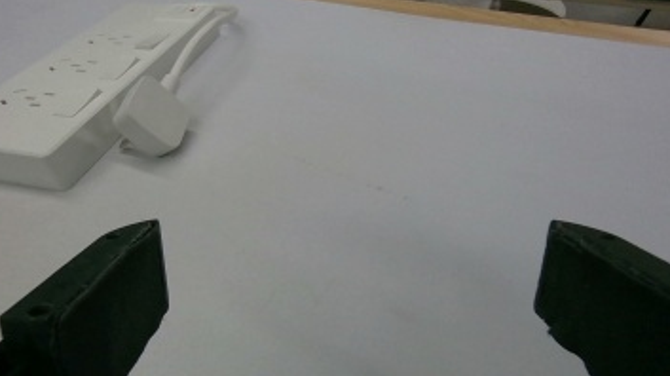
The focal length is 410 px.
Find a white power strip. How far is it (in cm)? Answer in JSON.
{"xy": [33, 135], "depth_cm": 22.1}
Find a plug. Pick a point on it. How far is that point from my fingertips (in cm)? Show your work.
Where the fingertips would meet: pixel (345, 232), depth ~ 11.2 cm
Plug: pixel (152, 116), depth ~ 22.9 cm
Ahead = object depth - fingertip depth = 22.9 - 11.2 = 11.7 cm
Right of the fingertips ~ -9.8 cm
Down from the fingertips ~ -5.7 cm
Straight-line distance = sqrt(ahead**2 + right**2 + down**2) = sqrt(11.7**2 + (-9.8)**2 + (-5.7)**2) = 16.3 cm
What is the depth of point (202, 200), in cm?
21.3
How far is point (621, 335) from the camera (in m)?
0.072
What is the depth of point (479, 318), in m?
0.157
